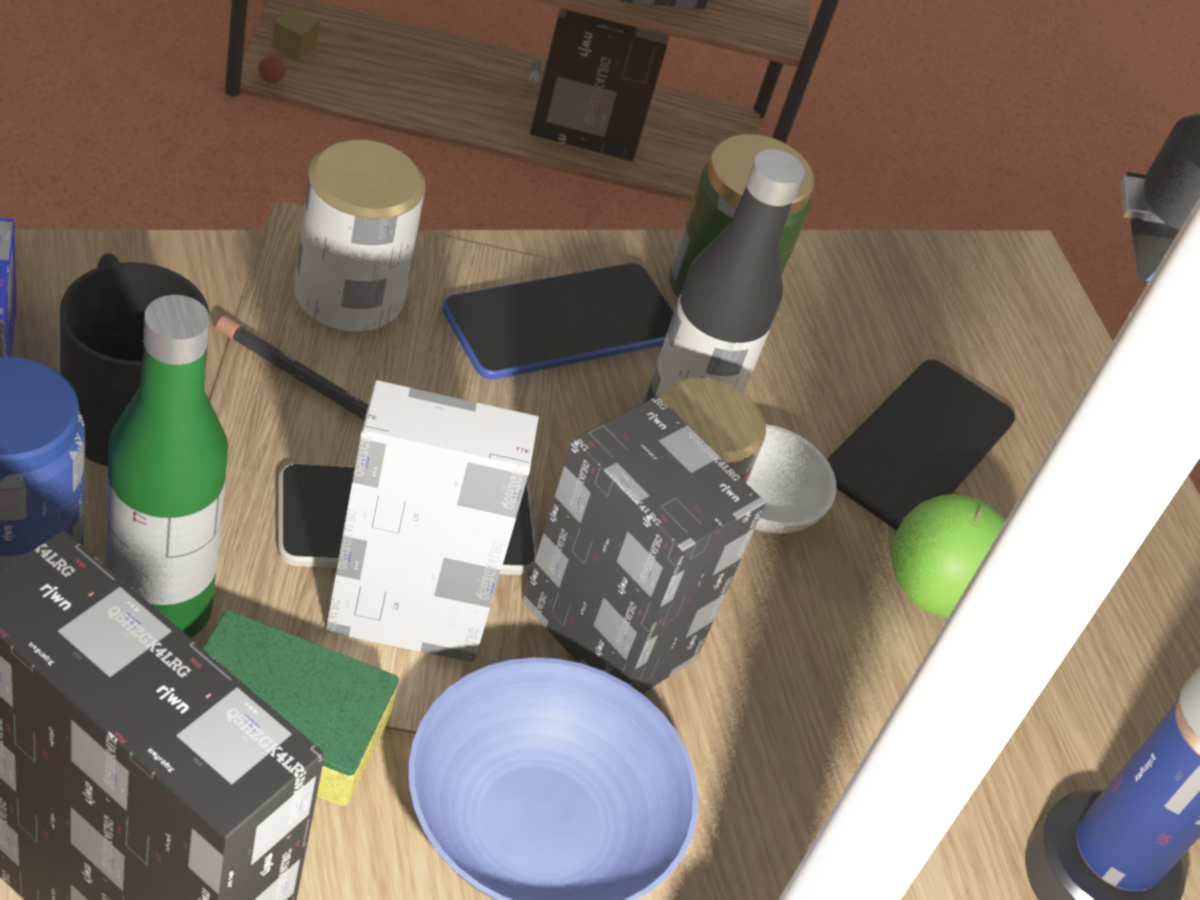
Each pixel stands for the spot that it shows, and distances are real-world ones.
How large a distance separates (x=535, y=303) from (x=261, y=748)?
568mm

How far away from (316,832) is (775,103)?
2087 millimetres

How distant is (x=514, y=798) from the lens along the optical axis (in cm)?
99.1

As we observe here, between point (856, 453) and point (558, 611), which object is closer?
point (558, 611)

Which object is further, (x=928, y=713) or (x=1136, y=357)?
(x=928, y=713)

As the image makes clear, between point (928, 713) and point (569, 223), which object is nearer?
point (928, 713)

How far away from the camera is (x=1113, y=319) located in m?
2.682

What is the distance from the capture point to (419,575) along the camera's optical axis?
0.994 m

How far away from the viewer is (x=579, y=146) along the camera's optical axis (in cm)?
265.6

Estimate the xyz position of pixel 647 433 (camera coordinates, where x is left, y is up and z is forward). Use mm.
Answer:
(-26, 9, 990)

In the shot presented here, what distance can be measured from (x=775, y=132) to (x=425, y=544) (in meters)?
1.672

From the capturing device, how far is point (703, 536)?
95.0 cm

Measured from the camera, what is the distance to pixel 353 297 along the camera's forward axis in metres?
1.175

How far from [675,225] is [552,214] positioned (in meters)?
0.182

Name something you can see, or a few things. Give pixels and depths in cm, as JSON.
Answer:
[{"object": "bowl", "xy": [553, 783], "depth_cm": 100.3}, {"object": "bottle", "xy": [733, 285], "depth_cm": 108.5}]

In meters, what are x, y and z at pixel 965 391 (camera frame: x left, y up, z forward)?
(-0.261, 0.042, 1.289)

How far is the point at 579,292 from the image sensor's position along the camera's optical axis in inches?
49.85

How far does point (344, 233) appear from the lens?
3.724 feet
